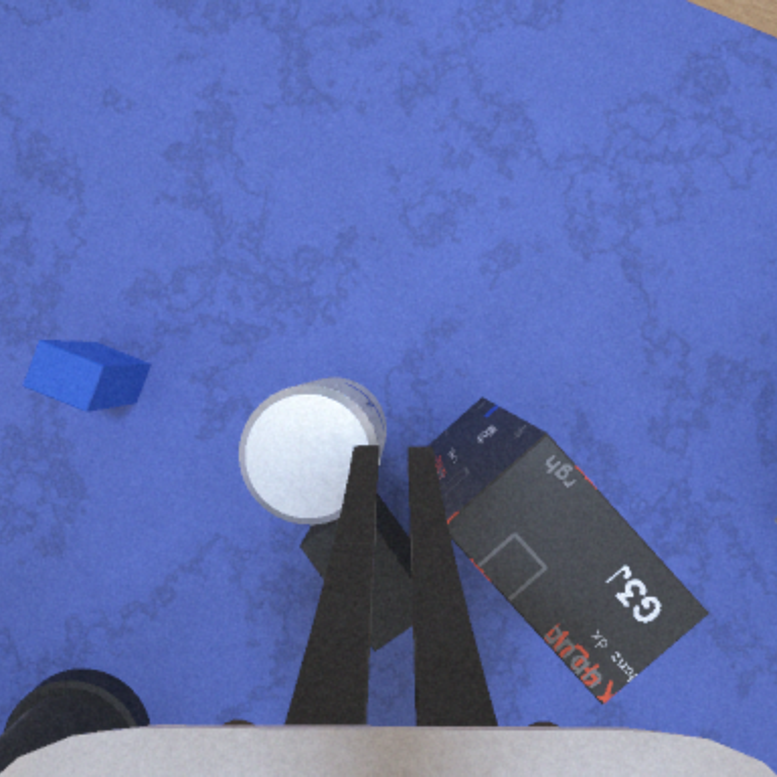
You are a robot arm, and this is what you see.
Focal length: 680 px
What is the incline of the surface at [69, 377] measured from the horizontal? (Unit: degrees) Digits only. 0
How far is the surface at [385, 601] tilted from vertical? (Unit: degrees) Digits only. 90
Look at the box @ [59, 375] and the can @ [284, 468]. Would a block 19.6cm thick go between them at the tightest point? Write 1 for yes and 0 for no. 0
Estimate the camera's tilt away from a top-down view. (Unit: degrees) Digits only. 3
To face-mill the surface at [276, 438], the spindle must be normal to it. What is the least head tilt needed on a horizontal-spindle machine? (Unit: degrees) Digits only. 90
